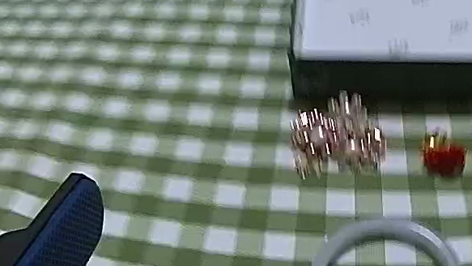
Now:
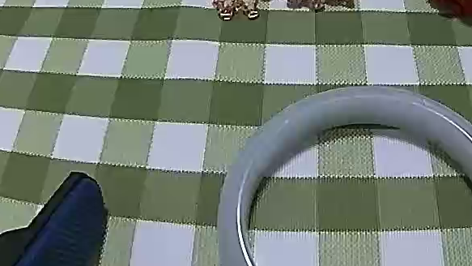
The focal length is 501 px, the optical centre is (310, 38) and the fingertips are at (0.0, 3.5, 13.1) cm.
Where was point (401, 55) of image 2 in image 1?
[403, 198]
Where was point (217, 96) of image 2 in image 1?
[300, 219]
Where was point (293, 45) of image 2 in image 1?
[342, 192]
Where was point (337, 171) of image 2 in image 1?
[365, 261]
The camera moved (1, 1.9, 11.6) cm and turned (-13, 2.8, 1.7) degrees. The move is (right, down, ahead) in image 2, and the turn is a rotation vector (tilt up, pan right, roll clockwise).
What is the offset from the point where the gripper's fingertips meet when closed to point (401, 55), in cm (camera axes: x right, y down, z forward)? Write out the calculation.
Match in image 1: (403, 198)
Lens distortion: too large to triangulate
Estimated depth ≈ 14.6 cm
Right of the camera = (x − centre x) × depth / focal length = (401 − 310) × 14.6 / 501 = 2.7 cm
Down from the camera = (y − centre y) × depth / focal length = (55 − 38) × 14.6 / 501 = 0.5 cm
Offset = (right, down, depth) − fingertips = (2.7, 0.5, 14.6) − (0.0, 3.5, 13.1) = (2.7, -3.0, 1.5) cm
Between the fingers? no
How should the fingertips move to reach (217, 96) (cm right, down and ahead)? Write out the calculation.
Match in image 1: (300, 219)
Lens distortion: small
Without the rotation = (300, 219) rotated by (13, -2.8, -1.7) degrees = (280, 99)
Shift in x = 280 − 217 = 63 px
Pixels from centre = 280 − 310 = -30 px
Depth = (focal length × move right − pixels from centre × move ahead) / shift = (501 × 1 − (-30) × 11.6) / 63 = (501 − (-348)) / 63 = 849 / 63 = 13.5 cm
Right of the camera = (x − centre x) × depth / focal length = (217 − 310) × 13.5 / 501 = -2.5 cm
Down from the camera = (y − centre y) × depth / focal length = (96 − 38) × 13.5 / 501 = 1.6 cm
Offset = (right, down, depth) − fingertips = (-2.5, 1.6, 13.5) − (0.0, 3.5, 13.1) = (-2.5, -1.9, 0.4) cm
Between the fingers? maybe
